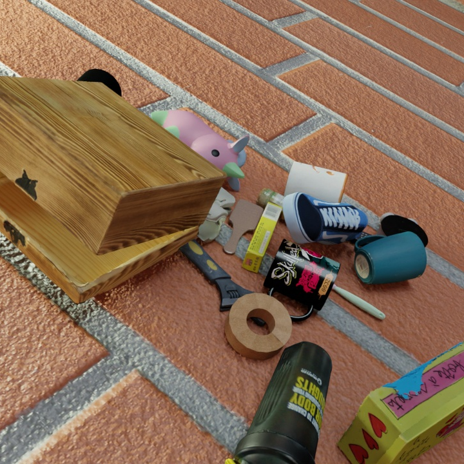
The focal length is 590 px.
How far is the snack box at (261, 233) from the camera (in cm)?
101.0
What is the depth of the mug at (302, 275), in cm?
92.6
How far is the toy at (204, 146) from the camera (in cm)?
110.8
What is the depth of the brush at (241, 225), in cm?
103.0
